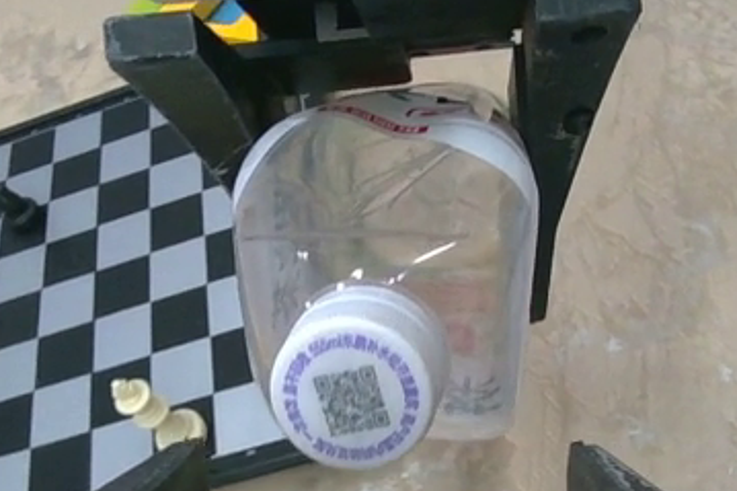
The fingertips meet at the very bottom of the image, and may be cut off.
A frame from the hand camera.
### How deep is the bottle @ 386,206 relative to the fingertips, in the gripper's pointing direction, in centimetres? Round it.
About 6 cm, forward only.

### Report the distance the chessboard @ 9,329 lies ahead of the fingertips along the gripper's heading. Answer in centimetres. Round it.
Around 24 cm forward.

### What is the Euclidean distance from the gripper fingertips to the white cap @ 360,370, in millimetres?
23 mm, roughly.

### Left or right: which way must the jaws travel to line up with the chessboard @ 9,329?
Left, judging by the image.

